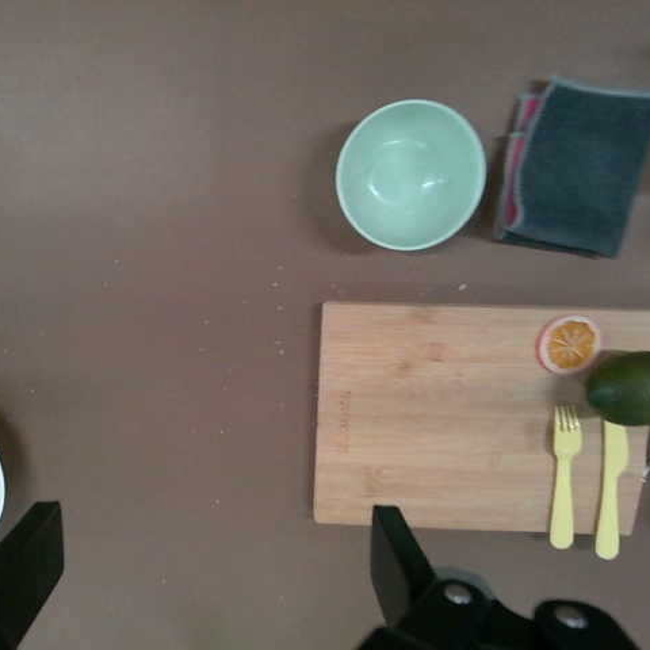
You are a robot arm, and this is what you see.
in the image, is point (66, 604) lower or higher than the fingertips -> Lower
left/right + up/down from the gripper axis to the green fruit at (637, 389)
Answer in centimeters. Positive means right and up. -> (+33.8, -2.5)
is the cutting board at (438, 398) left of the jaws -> No
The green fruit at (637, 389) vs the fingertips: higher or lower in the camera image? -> Higher
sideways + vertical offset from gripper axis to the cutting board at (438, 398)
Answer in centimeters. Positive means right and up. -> (+19.2, -5.1)
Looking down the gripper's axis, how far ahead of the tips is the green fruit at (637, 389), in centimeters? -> 27.4
